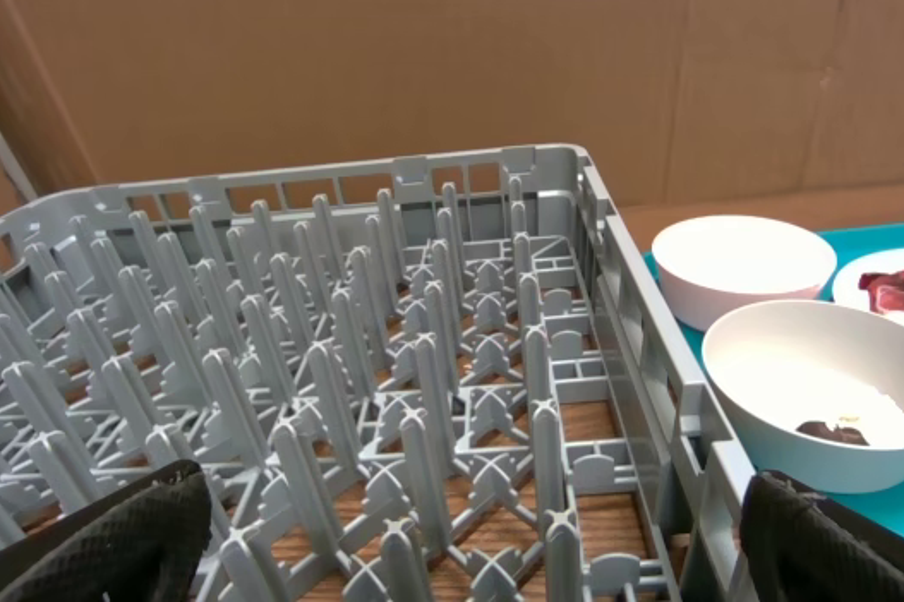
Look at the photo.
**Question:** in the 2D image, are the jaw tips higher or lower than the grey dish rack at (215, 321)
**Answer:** lower

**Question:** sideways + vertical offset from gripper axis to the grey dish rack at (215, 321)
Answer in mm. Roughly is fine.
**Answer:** 190 to the left, 121 down

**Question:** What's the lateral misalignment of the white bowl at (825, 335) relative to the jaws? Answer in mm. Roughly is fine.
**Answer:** 208 to the right

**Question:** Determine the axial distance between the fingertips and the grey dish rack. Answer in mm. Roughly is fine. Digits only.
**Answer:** 281

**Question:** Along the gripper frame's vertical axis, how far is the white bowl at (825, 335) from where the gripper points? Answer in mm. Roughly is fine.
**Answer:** 95 down

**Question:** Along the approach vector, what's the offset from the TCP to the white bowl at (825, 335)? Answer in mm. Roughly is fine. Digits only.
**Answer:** 216

